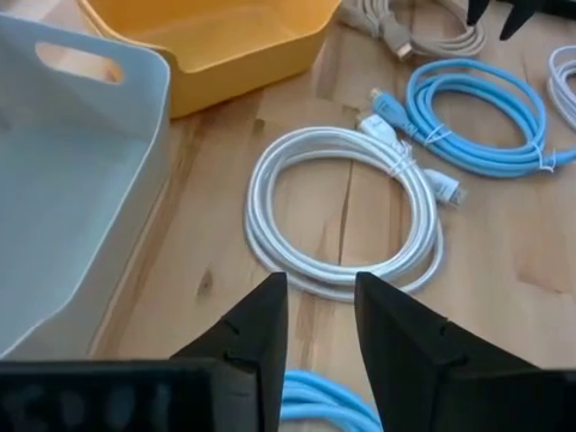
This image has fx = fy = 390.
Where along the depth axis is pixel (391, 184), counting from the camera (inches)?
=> 12.7 inches
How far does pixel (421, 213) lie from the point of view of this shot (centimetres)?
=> 29.2 centimetres
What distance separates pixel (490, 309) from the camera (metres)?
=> 0.272 metres
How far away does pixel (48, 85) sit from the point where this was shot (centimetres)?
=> 27.0 centimetres
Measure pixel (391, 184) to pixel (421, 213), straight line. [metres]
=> 0.042 metres
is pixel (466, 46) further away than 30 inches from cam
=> Nope
